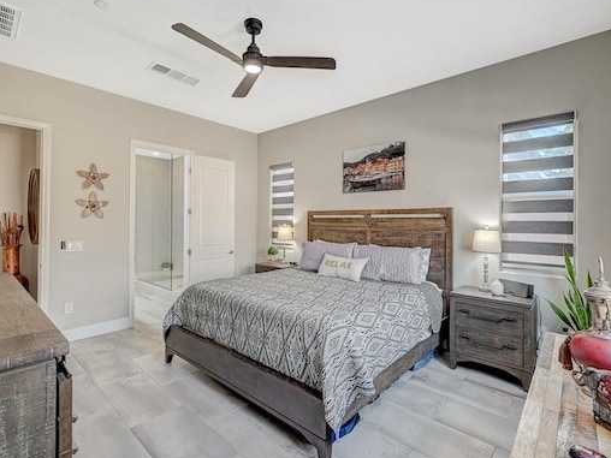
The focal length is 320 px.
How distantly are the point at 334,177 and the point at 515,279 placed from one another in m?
2.48

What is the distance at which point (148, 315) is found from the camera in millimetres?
4673

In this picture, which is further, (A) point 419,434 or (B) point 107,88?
(B) point 107,88

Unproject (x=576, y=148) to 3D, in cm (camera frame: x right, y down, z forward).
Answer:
(235, -70, 277)

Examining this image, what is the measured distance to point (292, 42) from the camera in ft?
9.02

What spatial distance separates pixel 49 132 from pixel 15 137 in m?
1.15

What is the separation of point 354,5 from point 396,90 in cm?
168

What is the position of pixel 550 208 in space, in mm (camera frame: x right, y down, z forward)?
(2232, -191, 2926)

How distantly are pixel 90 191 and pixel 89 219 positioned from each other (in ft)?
1.08

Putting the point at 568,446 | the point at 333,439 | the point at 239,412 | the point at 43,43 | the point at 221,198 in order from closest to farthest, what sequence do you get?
the point at 568,446 < the point at 333,439 < the point at 239,412 < the point at 43,43 < the point at 221,198

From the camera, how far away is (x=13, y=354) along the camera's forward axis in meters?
0.80

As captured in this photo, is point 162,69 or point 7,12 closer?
point 7,12

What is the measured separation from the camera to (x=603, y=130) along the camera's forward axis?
8.66 ft

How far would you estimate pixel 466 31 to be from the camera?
103 inches

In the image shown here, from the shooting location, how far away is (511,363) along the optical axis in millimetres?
2717

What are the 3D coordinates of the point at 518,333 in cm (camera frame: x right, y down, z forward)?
(176, 86, 267)

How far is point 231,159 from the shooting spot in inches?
208

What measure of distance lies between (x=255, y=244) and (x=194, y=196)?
1.44 metres

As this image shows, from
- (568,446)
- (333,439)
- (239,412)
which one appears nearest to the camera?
(568,446)

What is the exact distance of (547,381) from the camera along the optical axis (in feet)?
3.82

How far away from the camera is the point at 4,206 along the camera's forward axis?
4057mm

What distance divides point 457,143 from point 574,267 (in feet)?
5.10
